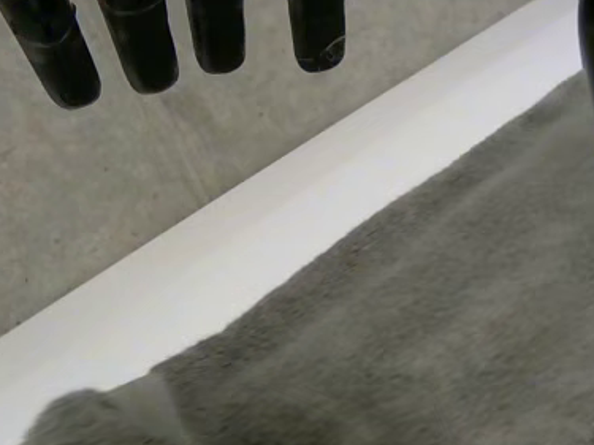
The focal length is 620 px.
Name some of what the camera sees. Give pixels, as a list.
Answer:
- towel [460,403]

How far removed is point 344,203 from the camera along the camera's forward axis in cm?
51.3

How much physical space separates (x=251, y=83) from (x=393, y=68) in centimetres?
21.5

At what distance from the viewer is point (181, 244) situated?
61.5 cm

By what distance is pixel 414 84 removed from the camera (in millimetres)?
791

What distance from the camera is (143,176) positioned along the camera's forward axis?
0.670 metres

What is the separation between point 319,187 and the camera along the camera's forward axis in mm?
583

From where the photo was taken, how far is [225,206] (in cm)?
66.6

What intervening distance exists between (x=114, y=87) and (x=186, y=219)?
0.498 ft

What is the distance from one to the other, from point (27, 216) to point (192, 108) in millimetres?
204

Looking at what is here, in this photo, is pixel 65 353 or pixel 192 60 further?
pixel 192 60

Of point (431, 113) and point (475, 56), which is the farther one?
point (475, 56)

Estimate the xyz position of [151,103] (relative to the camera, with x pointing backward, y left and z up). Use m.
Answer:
(-0.669, 0.152, 0.123)

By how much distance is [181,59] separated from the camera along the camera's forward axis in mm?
685

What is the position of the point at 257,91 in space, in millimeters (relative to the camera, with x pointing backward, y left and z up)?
(-733, 45, 151)

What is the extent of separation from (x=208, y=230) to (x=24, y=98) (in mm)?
210

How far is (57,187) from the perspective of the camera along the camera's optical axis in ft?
2.055
